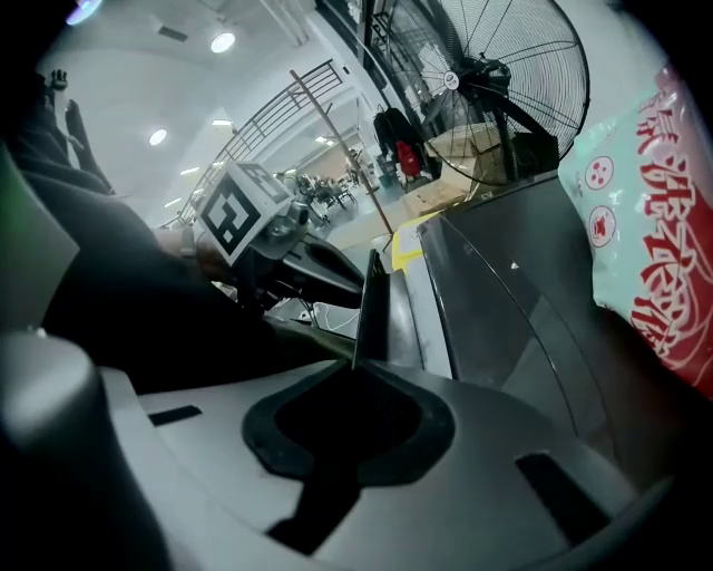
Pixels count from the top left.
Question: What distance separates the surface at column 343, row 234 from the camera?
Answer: 2.8 m

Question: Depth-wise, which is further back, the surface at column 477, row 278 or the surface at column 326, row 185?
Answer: The surface at column 326, row 185

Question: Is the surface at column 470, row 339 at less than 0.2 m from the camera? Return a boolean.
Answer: True

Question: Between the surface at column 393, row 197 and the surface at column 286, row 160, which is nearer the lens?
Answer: The surface at column 393, row 197

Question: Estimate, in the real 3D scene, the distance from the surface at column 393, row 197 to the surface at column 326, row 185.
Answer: 1.8 m

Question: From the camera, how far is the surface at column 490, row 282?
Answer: 0.1 m

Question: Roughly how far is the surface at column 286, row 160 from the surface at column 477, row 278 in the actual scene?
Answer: 5.4 m

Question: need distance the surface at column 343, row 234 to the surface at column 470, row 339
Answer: 2.9 m

